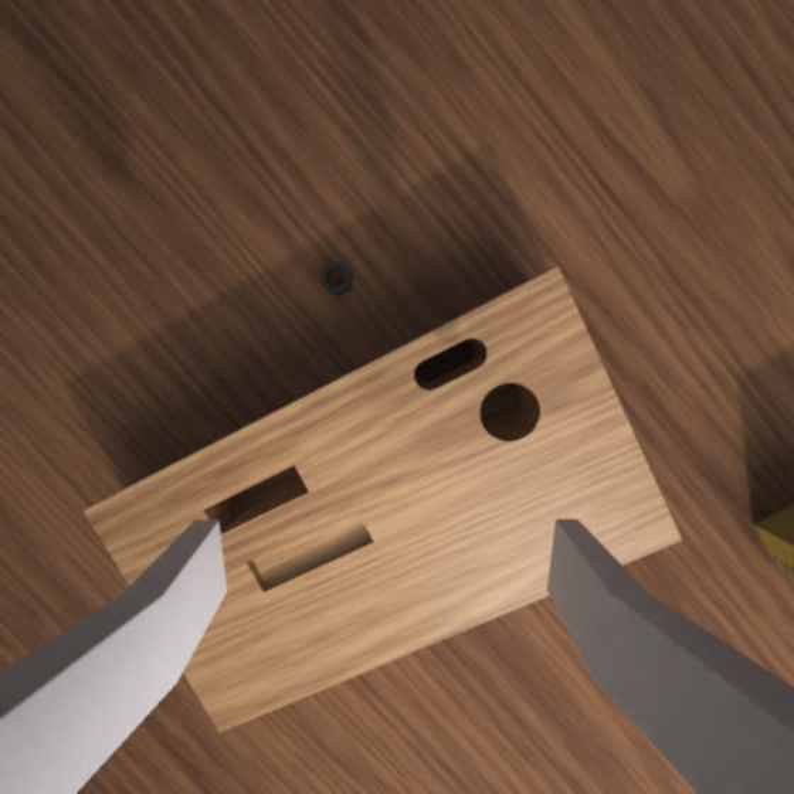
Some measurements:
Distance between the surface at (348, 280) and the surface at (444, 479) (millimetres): 97 mm
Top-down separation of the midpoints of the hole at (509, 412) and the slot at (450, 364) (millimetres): 29 mm
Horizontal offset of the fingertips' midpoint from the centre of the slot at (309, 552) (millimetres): 46 mm
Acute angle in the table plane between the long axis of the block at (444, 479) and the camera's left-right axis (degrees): 27°
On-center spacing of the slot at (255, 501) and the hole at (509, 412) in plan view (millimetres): 108 mm
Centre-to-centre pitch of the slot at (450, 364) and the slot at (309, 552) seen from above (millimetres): 96 mm
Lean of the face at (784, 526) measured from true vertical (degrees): 0°
